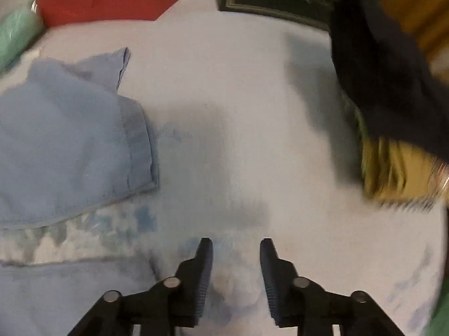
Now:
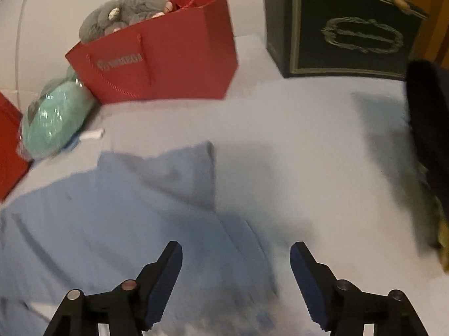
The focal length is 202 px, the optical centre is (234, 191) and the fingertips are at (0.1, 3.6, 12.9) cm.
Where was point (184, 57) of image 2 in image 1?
out of view
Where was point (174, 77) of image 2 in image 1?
[116, 0]
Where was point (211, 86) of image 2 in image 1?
[148, 8]
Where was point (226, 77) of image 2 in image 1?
[163, 2]
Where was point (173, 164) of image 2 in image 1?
[90, 66]
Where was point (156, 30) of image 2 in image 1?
out of view
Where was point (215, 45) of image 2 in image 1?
out of view
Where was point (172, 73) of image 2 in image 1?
out of view
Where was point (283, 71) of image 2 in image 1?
[219, 4]
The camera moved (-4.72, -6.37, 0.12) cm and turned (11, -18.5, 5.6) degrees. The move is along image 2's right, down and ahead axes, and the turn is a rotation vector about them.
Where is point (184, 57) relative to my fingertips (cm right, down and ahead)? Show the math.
In image 1: out of view, so can't triangulate
Depth: about 21.5 cm
Right of the camera: about -6.5 cm
Down from the camera: about -17.4 cm
From the fingertips = (right, down, depth) - fingertips = (-6.5, -17.4, 21.5) - (0.1, 3.6, 12.9) = (-6.6, -21.0, 8.6) cm
Between the fingers? no
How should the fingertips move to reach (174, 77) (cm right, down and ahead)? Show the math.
In image 1: (116, 0)
Lens distortion: too large to triangulate
Depth: about 24.9 cm
Right of the camera: about -8.6 cm
Down from the camera: about -16.4 cm
From the fingertips = (right, down, depth) - fingertips = (-8.6, -16.4, 24.9) - (0.1, 3.6, 12.9) = (-8.7, -20.0, 12.0) cm
Between the fingers? no
